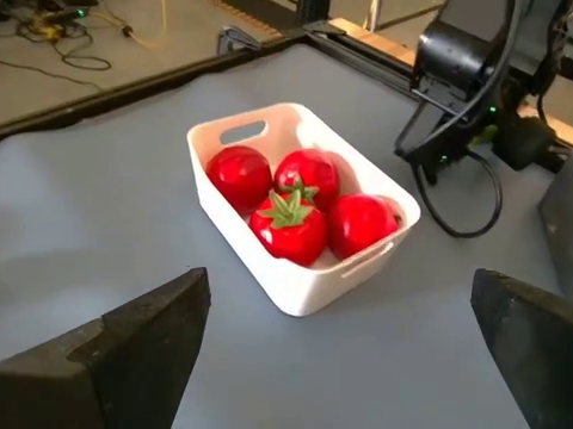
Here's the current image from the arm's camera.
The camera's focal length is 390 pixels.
Along the tool axis, the red tomato at (239, 174) sits beyond the tool tip by 10 in.
The left-right offset of the red tomato at (239, 174) with respect to the end effector is 3 in left.
